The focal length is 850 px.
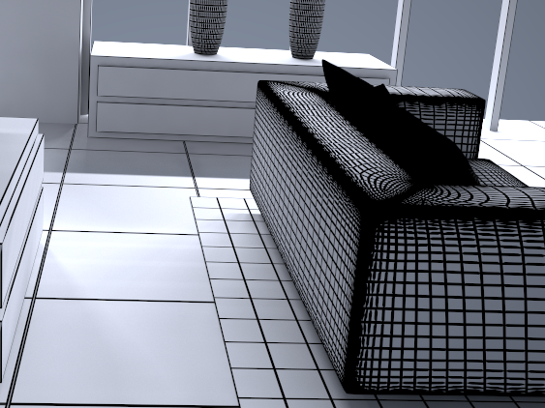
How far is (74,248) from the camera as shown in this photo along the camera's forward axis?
9.88ft

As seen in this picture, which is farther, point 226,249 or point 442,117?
point 442,117

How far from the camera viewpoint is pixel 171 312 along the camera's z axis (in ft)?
8.54

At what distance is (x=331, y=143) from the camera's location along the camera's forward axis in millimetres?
2513

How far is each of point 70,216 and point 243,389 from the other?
1.40m

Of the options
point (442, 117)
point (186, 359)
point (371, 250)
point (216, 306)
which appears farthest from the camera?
point (442, 117)

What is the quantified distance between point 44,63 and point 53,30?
195 mm

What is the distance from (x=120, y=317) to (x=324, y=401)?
687 mm

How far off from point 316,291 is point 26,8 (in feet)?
9.65

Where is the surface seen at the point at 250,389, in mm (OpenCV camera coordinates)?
(-60, 472, 2221)

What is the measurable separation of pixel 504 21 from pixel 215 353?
370cm

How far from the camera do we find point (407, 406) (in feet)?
7.30

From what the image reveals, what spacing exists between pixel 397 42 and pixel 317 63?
793 millimetres

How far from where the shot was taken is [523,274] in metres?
2.09

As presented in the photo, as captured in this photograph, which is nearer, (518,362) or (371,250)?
(371,250)

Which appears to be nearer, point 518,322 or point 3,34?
point 518,322

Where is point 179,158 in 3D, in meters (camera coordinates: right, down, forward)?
(-0.47, -0.23, 4.30)

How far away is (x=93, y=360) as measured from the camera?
2280mm

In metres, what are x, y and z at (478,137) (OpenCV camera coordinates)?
(0.82, -0.27, 3.49)

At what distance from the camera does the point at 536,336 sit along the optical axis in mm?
2146

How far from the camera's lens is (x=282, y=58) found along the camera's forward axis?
4809 mm

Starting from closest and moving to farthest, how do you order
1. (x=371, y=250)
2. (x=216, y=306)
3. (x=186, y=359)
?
(x=371, y=250), (x=186, y=359), (x=216, y=306)

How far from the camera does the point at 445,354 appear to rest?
6.96 feet
